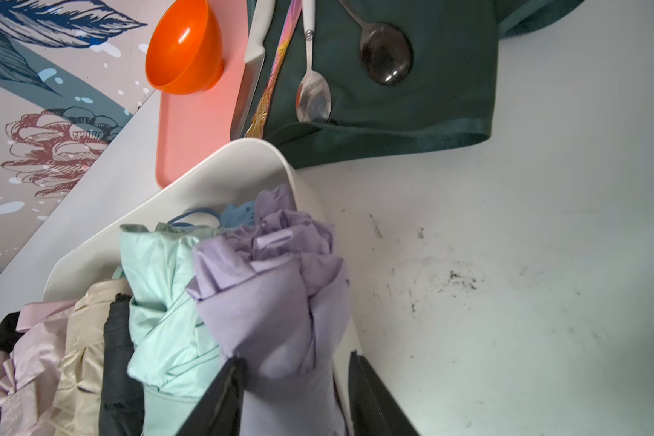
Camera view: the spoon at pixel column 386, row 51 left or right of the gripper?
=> The answer is right.
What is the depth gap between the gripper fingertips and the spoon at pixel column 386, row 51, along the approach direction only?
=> I'd say 0.187 m.
